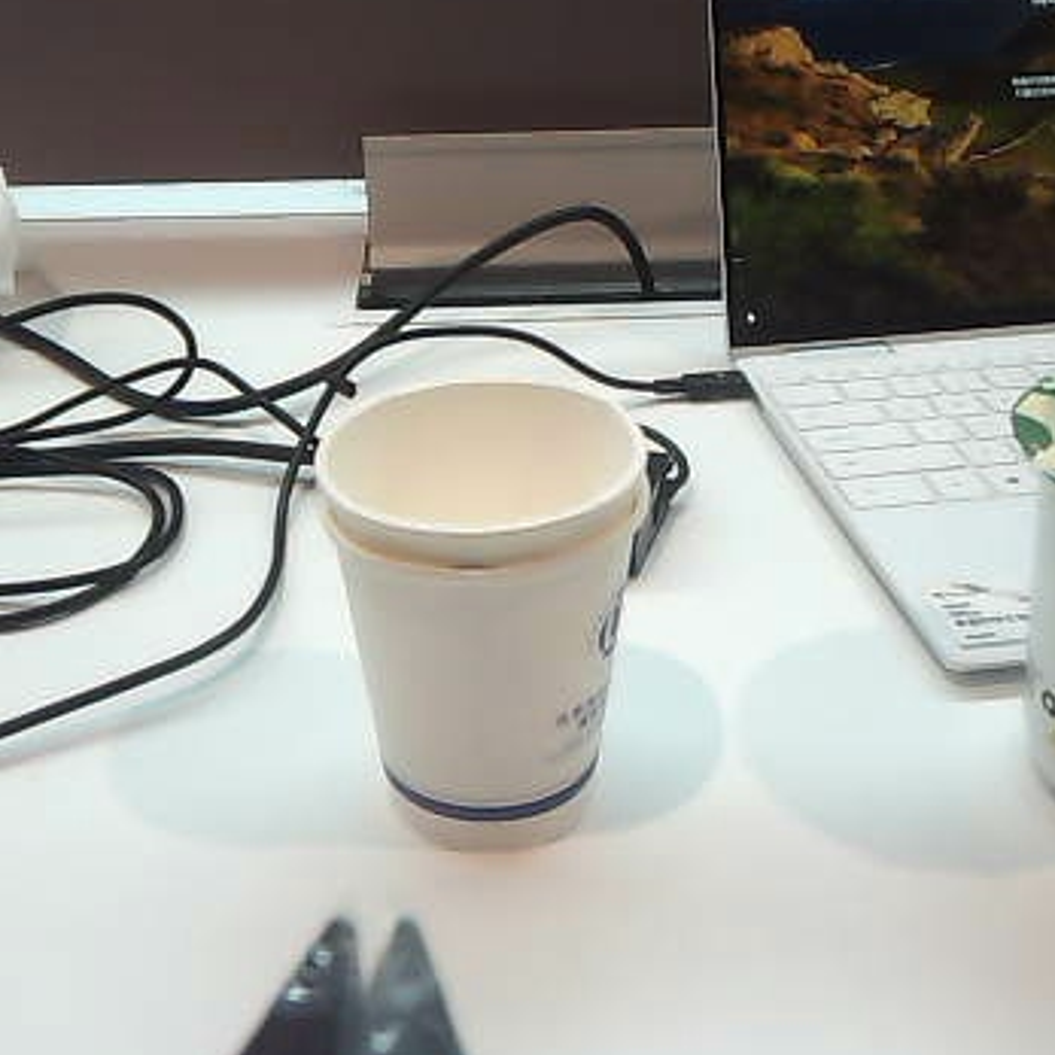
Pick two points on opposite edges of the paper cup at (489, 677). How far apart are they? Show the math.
Real span ~ 10.9 cm
Endpoints: (489, 381), (489, 846)
Apparent span = 846 - 381 = 465 px
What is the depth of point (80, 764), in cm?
35.6
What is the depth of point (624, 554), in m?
0.300
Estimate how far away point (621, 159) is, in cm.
69.5
